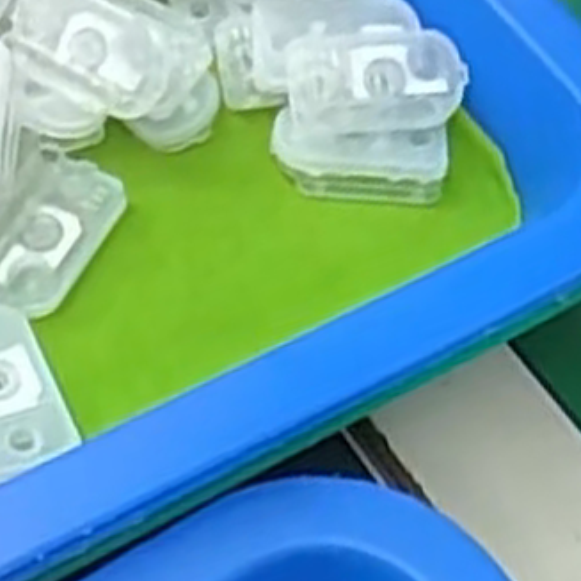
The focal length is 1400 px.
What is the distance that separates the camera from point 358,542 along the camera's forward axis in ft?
0.811

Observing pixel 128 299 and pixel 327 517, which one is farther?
pixel 128 299

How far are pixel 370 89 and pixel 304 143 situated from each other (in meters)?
0.018

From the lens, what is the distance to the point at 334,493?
25.4cm

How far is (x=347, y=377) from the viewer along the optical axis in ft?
0.816

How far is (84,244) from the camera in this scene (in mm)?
281

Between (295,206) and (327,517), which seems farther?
(295,206)

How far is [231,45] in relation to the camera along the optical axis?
0.308m

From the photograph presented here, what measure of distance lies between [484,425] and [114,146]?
0.098 metres

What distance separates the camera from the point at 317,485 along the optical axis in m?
0.254

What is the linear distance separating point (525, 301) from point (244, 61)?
88 millimetres

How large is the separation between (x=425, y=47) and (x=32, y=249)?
93mm

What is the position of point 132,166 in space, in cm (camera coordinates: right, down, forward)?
(-3.4, -2.7, 30.1)

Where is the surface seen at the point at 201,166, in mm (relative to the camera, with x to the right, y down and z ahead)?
(-19, -27, 305)

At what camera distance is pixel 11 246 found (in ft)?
0.922

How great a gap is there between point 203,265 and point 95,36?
0.053 meters

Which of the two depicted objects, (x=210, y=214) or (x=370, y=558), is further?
(x=210, y=214)

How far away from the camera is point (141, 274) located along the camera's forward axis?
0.957ft

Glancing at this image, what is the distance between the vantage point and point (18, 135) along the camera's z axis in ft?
0.944

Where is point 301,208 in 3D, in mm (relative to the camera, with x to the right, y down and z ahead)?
(2, -18, 300)

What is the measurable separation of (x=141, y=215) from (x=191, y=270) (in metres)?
0.017
